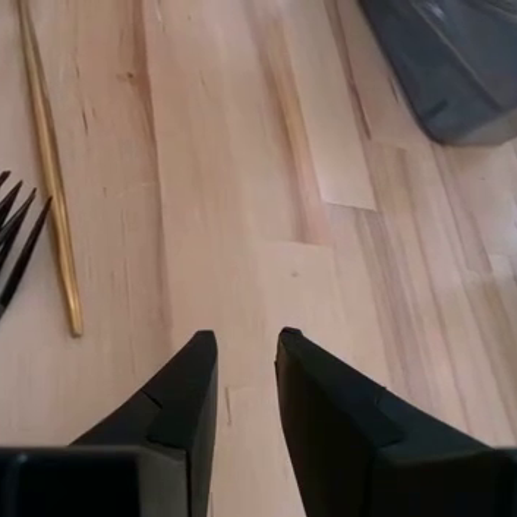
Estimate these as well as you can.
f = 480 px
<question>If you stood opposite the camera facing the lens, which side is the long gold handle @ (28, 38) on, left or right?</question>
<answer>Right</answer>
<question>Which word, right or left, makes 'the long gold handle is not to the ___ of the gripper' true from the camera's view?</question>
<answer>Right</answer>
